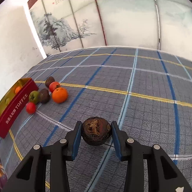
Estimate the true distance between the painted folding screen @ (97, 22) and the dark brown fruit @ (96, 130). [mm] 942 mm
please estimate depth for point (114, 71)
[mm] 247 mm
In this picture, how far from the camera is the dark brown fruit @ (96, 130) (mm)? 95 mm
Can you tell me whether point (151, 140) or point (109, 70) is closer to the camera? point (151, 140)
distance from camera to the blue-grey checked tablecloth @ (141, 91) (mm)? 173 mm
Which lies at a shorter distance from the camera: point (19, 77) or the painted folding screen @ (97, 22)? the painted folding screen @ (97, 22)
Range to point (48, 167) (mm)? 96 mm
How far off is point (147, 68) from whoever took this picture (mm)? 234 mm
